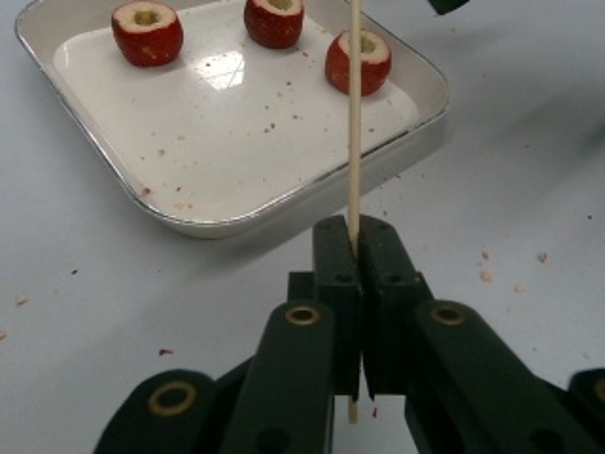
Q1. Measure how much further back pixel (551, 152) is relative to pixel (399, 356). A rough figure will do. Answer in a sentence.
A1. Depth difference is 13 centimetres.

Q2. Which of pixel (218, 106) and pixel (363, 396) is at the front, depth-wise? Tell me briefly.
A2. Going with pixel (363, 396).

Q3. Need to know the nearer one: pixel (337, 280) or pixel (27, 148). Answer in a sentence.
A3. Pixel (337, 280) is closer to the camera.

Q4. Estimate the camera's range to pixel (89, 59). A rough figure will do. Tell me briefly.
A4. 19 centimetres, roughly.

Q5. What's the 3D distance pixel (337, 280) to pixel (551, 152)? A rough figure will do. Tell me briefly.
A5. Close to 18 centimetres.

